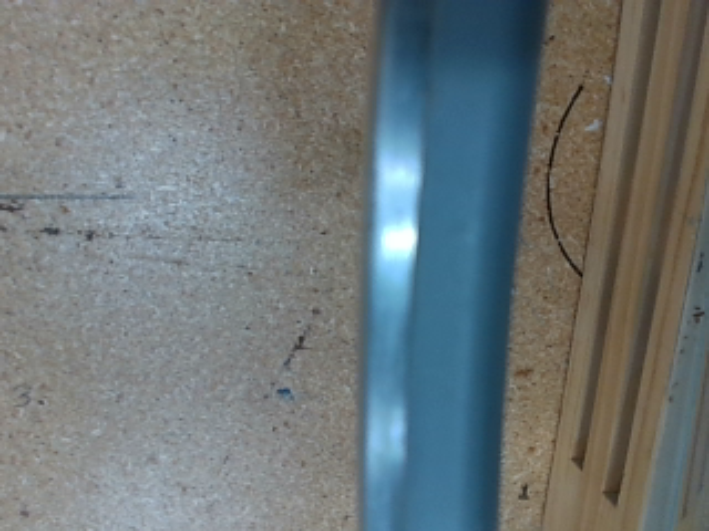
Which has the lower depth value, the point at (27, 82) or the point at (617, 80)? The point at (27, 82).
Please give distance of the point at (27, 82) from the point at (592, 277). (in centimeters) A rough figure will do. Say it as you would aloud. Twenty-two centimetres.
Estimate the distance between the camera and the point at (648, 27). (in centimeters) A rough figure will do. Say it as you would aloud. Twenty-four centimetres.
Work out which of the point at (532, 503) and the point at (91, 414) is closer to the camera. The point at (91, 414).
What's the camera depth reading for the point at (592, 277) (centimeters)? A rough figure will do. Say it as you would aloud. Twenty-seven centimetres.
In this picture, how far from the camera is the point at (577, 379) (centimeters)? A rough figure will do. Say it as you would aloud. Twenty-eight centimetres.
